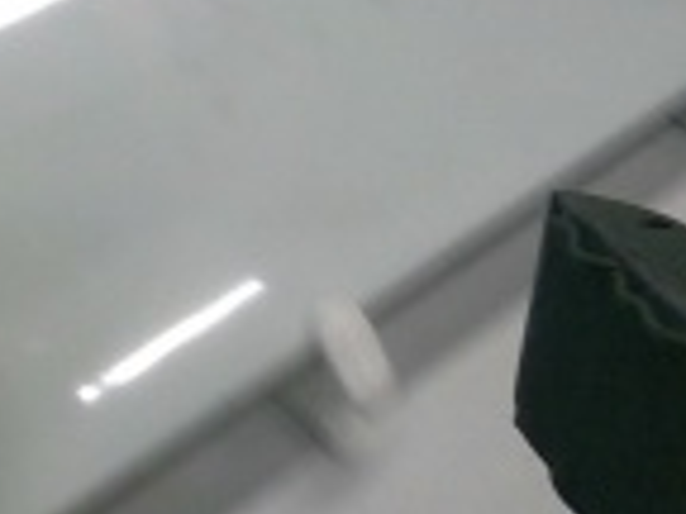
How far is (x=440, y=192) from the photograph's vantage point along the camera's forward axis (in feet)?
0.780

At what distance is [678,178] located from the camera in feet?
1.060

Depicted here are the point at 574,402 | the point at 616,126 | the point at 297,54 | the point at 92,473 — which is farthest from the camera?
the point at 616,126

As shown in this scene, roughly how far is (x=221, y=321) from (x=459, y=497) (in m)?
0.072

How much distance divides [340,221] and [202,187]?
0.033 meters

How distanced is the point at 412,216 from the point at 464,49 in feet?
0.138

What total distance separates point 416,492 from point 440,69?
94 mm

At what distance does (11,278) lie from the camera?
174 millimetres

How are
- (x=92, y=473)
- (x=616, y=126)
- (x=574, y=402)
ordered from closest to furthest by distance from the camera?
(x=574, y=402)
(x=92, y=473)
(x=616, y=126)

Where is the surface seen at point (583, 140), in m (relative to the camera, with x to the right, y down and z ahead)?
(0.057, -0.027, 0.268)

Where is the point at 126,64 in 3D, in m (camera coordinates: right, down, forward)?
(-0.041, -0.036, 0.193)

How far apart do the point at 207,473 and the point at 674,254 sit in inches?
5.59

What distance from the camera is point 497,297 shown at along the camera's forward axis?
276mm

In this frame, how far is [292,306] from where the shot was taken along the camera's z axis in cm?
21.0

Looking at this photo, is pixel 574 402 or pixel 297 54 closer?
pixel 574 402

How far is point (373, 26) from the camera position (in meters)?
0.231

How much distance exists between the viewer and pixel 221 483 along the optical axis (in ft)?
0.728

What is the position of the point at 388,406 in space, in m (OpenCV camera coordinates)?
(0.010, 0.035, 0.245)

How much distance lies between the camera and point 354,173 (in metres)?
0.223

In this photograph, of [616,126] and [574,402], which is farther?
[616,126]

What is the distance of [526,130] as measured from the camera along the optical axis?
0.256 m

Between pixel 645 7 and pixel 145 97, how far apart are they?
0.490 ft
